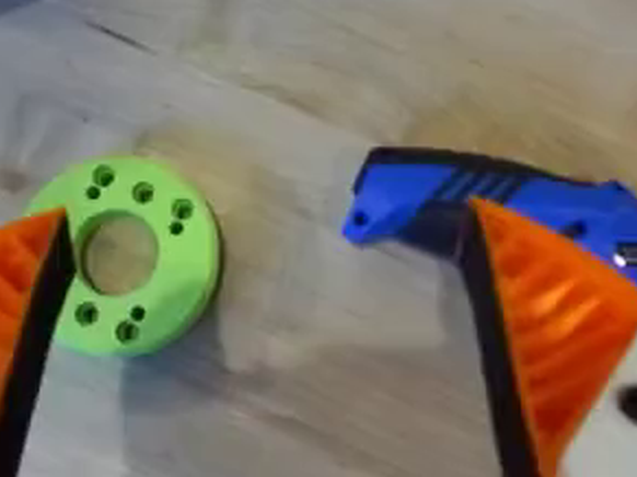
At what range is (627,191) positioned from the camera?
0.343 metres

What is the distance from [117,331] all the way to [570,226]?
192 mm

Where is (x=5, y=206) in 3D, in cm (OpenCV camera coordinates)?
(-14.5, -1.5, 36.0)

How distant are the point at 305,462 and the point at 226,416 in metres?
0.039

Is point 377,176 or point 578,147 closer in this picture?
point 377,176

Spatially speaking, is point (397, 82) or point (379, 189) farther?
point (397, 82)

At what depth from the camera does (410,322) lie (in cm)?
36.4

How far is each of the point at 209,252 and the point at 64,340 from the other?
7.1 cm

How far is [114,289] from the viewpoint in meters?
0.355

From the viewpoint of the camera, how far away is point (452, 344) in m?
0.364

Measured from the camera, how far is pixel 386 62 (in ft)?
1.257

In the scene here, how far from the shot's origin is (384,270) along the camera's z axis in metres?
0.367

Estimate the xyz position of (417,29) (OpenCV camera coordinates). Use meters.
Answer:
(0.047, -0.101, 0.387)

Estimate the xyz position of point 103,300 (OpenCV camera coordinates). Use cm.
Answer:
(-9.2, 2.7, 33.6)

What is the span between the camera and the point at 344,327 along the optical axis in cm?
36.2

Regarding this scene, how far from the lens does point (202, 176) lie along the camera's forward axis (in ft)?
1.209

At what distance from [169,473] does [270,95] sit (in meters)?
0.177

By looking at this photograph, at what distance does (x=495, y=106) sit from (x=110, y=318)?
20.2 cm

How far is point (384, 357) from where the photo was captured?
361mm

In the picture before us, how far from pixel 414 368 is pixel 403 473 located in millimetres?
45
